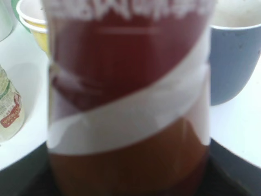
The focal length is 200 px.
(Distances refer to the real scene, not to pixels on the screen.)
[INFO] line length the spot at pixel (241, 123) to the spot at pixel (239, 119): 0.5 cm.
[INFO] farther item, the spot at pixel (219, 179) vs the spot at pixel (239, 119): The spot at pixel (239, 119).
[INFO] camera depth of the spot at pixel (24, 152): 16.1 cm.
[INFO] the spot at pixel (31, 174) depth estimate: 6.6 cm.
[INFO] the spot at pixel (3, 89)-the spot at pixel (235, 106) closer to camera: The spot at pixel (3, 89).
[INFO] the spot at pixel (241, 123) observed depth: 17.9 cm.
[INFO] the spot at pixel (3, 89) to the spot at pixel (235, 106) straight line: 19.8 cm.
